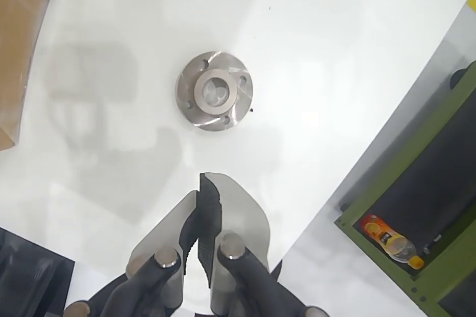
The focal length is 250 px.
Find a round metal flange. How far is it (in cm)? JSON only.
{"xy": [215, 84], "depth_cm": 18.4}
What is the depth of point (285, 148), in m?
0.20
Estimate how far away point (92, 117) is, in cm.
20.0
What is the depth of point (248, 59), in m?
0.18
